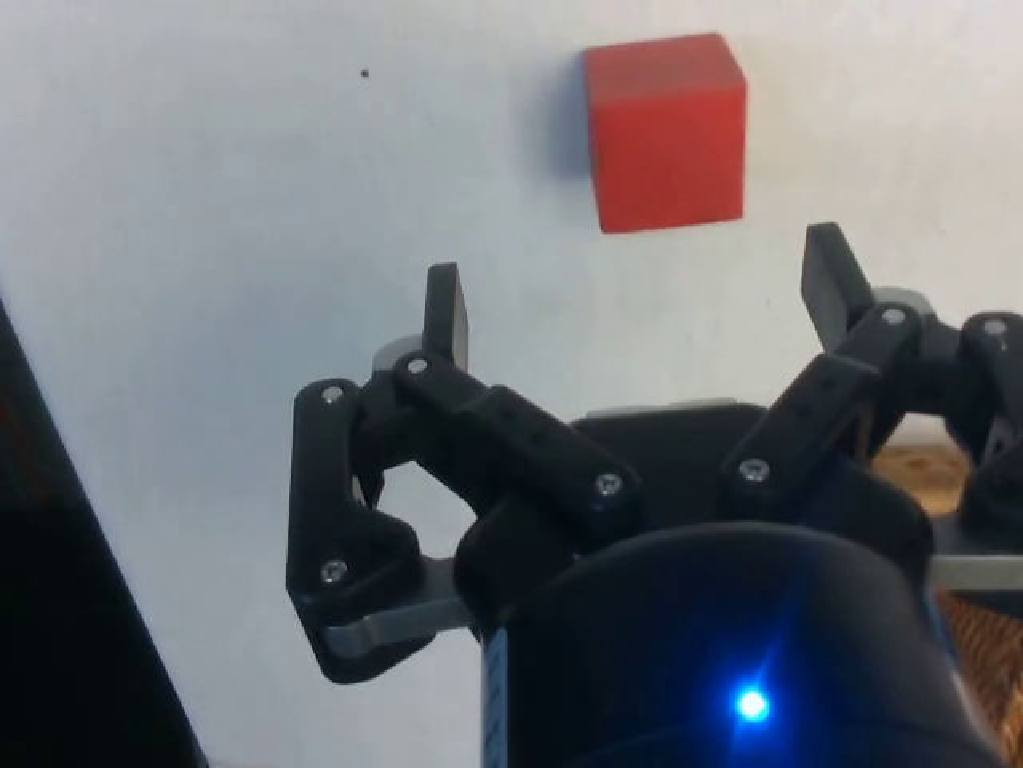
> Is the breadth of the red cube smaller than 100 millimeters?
Yes.
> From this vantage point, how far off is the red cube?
About 306 millimeters.
